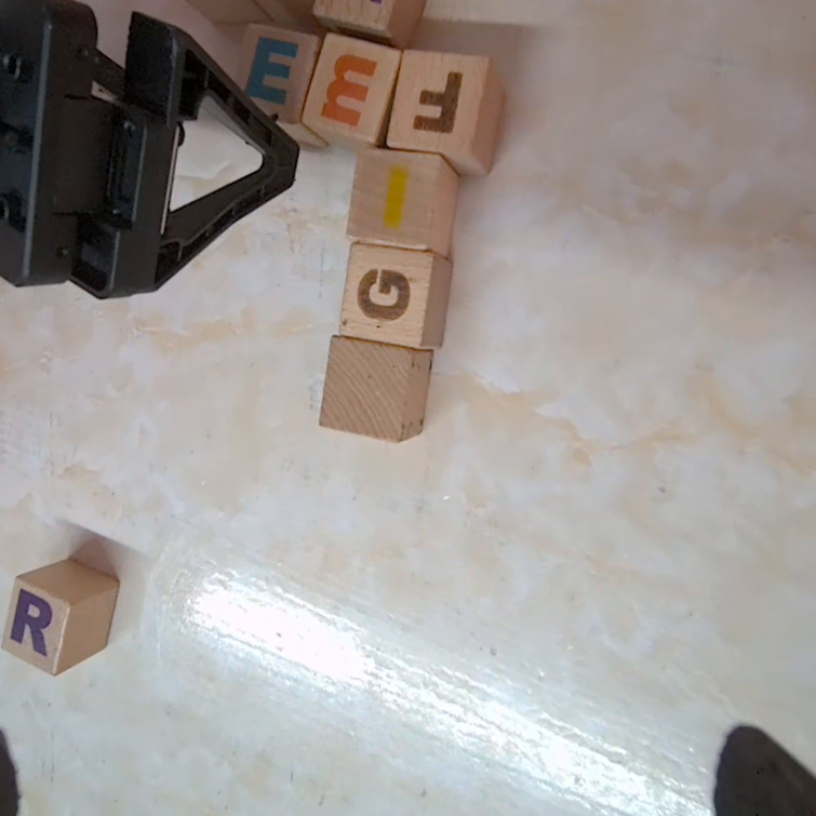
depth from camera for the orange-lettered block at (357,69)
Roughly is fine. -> Maybe 24 centimeters.
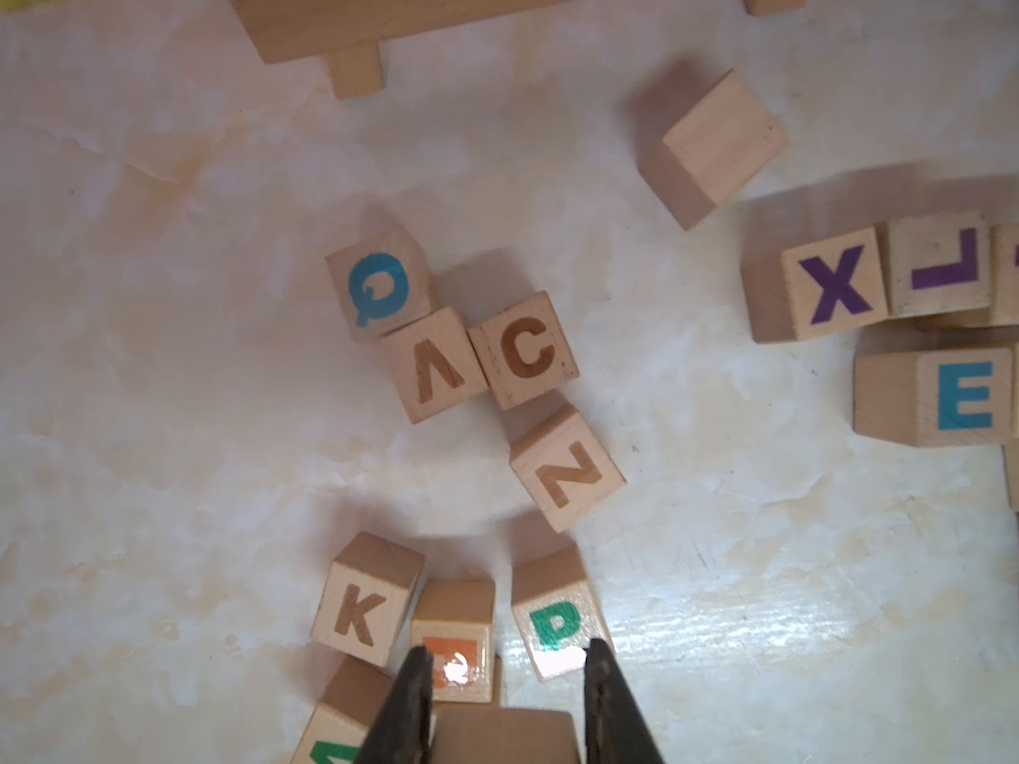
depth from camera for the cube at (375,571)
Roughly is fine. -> Maybe 17 centimeters.
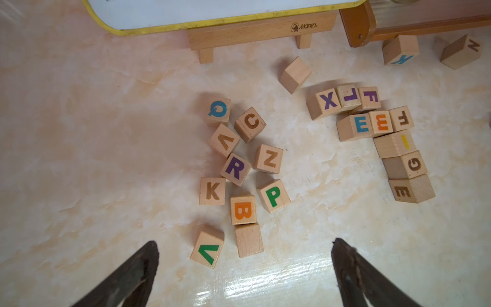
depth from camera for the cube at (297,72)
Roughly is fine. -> Maybe 24 centimeters.
